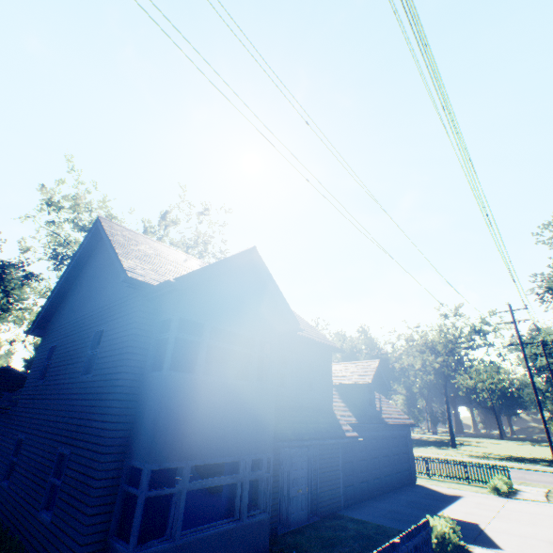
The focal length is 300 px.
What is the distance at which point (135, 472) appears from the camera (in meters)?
7.35

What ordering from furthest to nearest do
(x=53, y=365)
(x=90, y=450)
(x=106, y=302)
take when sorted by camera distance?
(x=53, y=365)
(x=106, y=302)
(x=90, y=450)

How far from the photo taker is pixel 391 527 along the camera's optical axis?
11.3 metres

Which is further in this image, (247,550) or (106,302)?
(106,302)

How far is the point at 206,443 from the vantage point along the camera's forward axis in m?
7.88

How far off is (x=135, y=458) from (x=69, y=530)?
209 centimetres

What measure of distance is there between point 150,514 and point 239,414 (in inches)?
117

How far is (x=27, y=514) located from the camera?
346 inches

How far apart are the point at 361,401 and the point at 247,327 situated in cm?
1122

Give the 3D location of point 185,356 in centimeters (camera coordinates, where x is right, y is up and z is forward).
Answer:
(-254, -227, 848)

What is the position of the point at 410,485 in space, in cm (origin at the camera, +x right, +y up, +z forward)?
(826, -1294, 1854)

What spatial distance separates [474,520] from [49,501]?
15561 millimetres

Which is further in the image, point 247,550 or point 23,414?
point 23,414

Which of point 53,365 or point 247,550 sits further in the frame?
point 53,365

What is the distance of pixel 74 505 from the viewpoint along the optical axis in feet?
23.6

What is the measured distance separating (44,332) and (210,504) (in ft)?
37.2

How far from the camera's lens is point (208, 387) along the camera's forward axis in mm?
8319

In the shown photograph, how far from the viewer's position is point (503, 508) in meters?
14.4

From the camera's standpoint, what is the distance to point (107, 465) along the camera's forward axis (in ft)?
23.4

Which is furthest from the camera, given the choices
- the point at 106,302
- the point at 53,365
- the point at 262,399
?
the point at 53,365

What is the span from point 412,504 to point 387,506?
150cm

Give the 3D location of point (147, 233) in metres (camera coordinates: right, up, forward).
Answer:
(-14.72, 4.79, 34.40)

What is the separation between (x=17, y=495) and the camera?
9881 millimetres
